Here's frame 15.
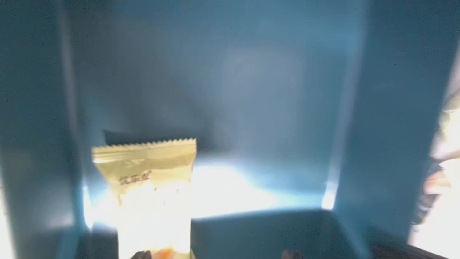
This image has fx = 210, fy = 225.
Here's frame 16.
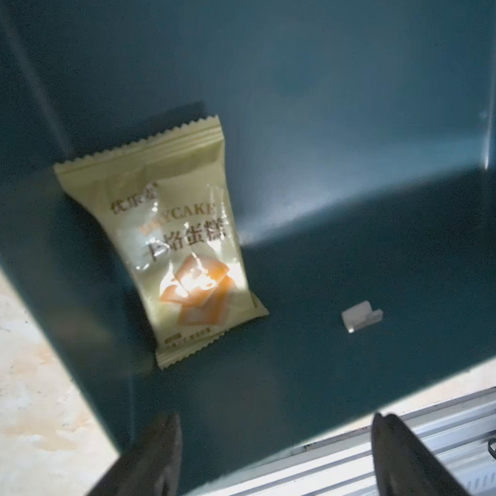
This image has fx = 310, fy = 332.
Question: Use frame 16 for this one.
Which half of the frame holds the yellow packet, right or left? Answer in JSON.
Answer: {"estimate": "left"}

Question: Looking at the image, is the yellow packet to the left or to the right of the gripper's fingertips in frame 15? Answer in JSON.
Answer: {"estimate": "left"}

